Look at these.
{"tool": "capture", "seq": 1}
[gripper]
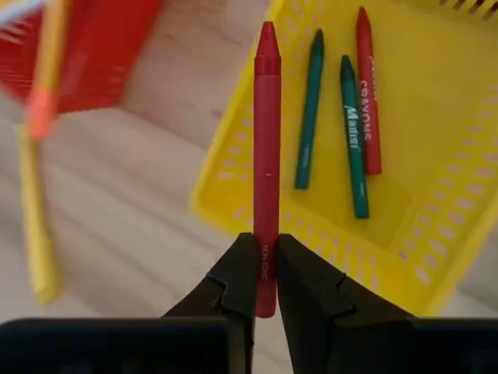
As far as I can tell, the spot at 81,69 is 17.3 cm from the camera.
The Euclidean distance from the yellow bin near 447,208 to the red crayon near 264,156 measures 11.2 cm.
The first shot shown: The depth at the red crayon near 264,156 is 9.3 cm.
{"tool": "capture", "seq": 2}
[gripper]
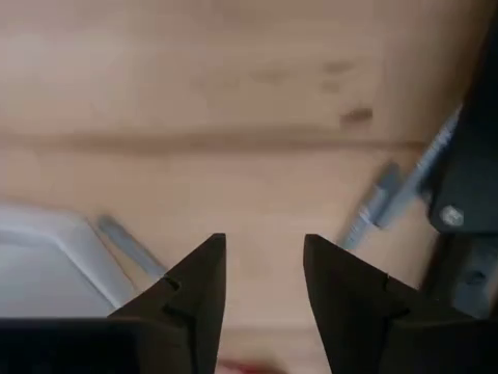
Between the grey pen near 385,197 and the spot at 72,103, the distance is 16.0 cm.
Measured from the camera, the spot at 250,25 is 13.8 cm away.
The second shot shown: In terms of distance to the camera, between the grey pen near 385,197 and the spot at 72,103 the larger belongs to the grey pen near 385,197.
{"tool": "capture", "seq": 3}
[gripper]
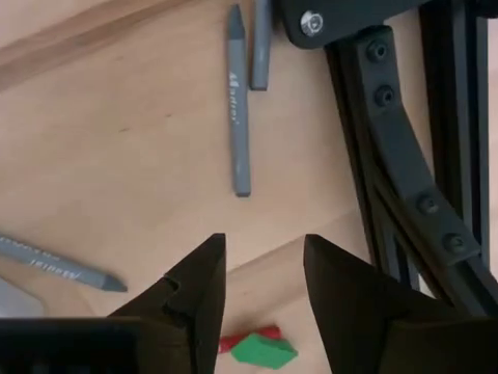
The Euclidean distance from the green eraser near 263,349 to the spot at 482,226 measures 15.7 cm.
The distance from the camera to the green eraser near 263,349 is 21.1 cm.
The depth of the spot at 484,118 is 18.1 cm.
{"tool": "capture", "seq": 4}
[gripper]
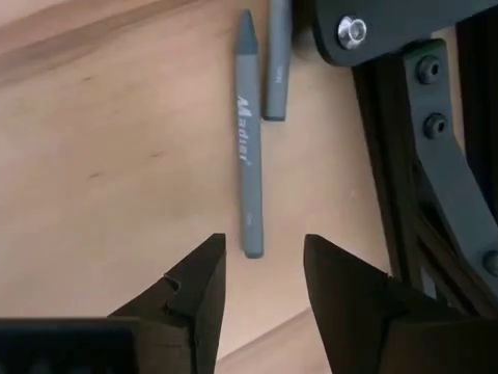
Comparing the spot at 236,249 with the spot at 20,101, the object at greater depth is the spot at 236,249.
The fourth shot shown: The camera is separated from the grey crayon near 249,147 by 11.4 cm.
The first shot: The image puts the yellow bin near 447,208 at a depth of 15.9 cm.
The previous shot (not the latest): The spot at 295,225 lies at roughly 19.0 cm from the camera.
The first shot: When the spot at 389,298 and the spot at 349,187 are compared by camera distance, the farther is the spot at 349,187.
